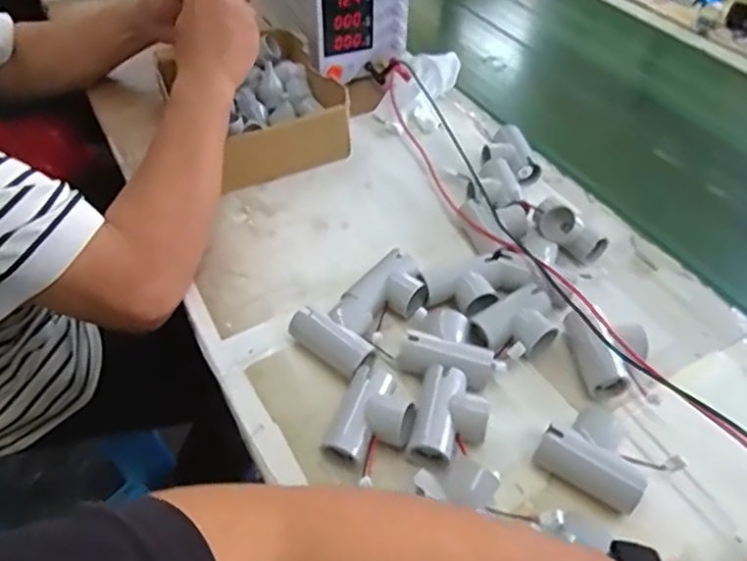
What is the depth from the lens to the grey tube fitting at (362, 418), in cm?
45.4
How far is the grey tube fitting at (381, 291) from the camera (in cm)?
53.9
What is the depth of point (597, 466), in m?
0.426
